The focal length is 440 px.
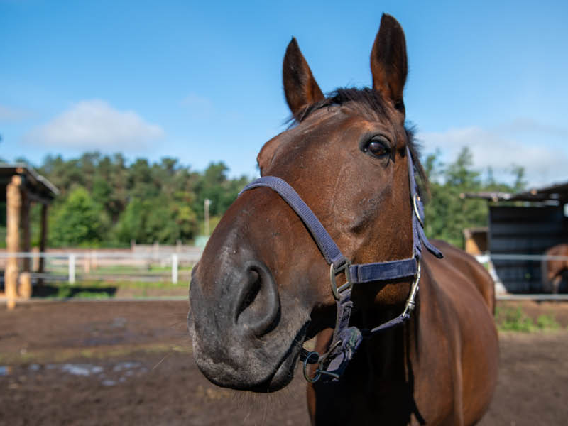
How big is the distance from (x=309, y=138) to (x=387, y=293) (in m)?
0.58

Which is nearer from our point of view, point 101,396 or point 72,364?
point 101,396

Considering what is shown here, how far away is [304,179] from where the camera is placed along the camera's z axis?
132 cm

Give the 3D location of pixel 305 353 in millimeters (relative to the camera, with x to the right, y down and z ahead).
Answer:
(63, 410, 1274)

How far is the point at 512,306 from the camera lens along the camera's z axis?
38.9 ft

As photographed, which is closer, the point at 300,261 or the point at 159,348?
the point at 300,261

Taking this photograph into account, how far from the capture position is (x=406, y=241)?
1.56 metres

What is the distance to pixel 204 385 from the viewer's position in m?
5.35

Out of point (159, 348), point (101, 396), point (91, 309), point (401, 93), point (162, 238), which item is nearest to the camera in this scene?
point (401, 93)

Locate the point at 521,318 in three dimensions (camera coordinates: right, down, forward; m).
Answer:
(5.24, 2.32, 9.69)

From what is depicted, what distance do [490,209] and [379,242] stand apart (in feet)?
46.9

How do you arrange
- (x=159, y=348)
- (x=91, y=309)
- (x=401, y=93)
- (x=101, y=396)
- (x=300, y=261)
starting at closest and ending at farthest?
1. (x=300, y=261)
2. (x=401, y=93)
3. (x=101, y=396)
4. (x=159, y=348)
5. (x=91, y=309)

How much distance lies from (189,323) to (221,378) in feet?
0.52

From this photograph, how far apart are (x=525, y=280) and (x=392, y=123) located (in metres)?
15.8

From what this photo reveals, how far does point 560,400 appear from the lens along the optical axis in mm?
5006

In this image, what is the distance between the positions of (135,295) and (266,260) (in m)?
13.4

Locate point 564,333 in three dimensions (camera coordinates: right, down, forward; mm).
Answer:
(5468, 2348, 8583)

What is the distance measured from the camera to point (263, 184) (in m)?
1.28

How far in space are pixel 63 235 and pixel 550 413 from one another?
44254mm

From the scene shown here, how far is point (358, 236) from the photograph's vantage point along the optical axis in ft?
4.44

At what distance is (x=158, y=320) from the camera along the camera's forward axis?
31.4ft

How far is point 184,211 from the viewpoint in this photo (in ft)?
156

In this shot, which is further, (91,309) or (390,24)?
(91,309)
